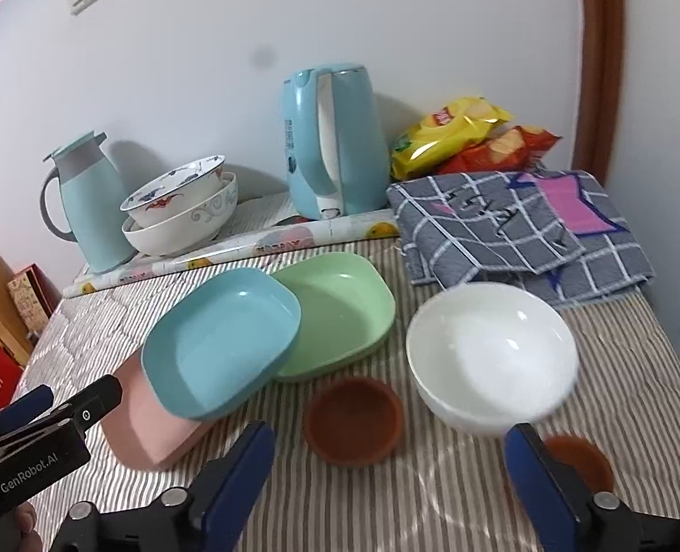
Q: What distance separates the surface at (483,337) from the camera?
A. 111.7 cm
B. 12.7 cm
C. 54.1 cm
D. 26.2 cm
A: D. 26.2 cm
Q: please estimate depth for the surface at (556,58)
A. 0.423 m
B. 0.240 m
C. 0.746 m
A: A. 0.423 m
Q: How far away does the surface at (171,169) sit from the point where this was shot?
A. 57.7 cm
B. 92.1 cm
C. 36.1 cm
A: A. 57.7 cm
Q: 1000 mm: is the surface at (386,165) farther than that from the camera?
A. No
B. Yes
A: A. No
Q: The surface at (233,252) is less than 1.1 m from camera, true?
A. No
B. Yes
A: B. Yes
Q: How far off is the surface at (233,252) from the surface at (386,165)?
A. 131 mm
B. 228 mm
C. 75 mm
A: B. 228 mm
